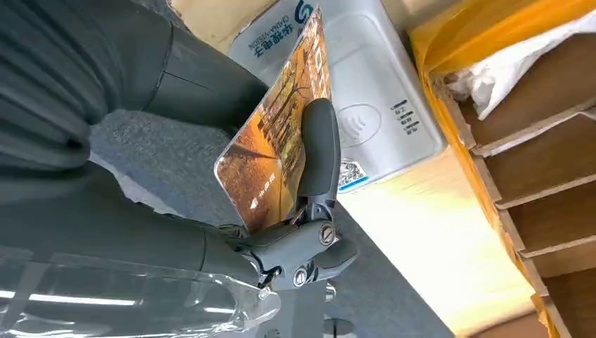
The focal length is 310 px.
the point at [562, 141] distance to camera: 12 cm.
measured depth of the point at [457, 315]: 38 cm.
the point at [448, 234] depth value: 28 cm.
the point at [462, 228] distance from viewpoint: 27 cm.
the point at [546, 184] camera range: 12 cm.
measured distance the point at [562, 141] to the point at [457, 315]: 34 cm.
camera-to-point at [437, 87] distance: 12 cm.
